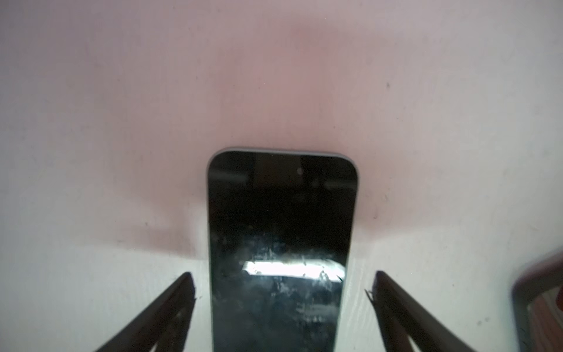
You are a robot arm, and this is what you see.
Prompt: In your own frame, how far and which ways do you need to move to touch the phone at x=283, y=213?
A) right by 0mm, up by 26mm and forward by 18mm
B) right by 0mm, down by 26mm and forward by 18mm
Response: A) right by 0mm, up by 26mm and forward by 18mm

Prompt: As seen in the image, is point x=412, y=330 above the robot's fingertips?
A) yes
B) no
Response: B) no

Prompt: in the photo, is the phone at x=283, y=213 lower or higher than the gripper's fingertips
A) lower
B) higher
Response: B) higher

